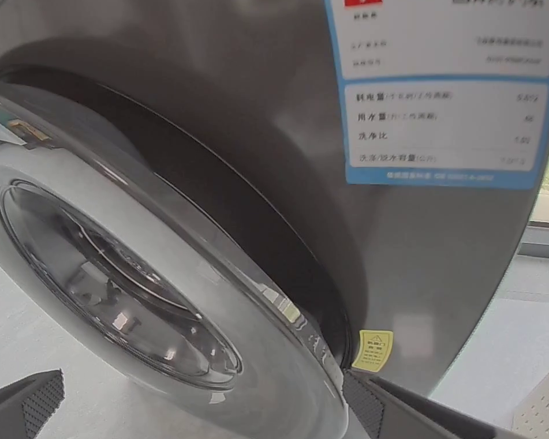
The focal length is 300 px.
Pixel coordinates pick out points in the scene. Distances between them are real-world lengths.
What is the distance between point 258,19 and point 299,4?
0.013 m

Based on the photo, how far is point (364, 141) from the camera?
9.8 cm

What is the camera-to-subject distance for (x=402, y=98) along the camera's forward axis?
0.281 ft

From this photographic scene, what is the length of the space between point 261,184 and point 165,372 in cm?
34.6

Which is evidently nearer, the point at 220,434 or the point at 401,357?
the point at 401,357

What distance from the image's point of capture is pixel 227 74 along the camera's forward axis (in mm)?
94

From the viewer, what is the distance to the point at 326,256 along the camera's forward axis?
0.138 m

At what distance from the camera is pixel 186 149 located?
116 mm

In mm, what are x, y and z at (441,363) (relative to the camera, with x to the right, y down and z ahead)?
(107, 86, 170)

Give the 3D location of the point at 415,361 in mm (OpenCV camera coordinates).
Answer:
(92, 86, 175)

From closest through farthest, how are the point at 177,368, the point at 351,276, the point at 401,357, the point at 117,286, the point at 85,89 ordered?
the point at 85,89
the point at 351,276
the point at 401,357
the point at 177,368
the point at 117,286

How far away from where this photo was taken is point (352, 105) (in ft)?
0.299

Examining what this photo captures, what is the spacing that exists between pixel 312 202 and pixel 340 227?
16 millimetres

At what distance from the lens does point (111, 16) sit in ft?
0.279

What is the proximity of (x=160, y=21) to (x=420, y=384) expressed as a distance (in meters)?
0.254

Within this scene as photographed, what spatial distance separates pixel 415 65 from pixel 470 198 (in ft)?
0.162

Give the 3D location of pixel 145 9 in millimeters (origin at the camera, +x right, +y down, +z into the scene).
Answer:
(-40, -72, 82)

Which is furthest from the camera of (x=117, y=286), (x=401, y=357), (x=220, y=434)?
(x=220, y=434)

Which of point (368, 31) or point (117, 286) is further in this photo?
point (117, 286)

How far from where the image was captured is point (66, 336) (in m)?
0.757

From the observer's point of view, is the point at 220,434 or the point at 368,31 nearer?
the point at 368,31

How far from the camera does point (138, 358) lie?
0.367m

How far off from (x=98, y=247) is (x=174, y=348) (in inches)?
7.39
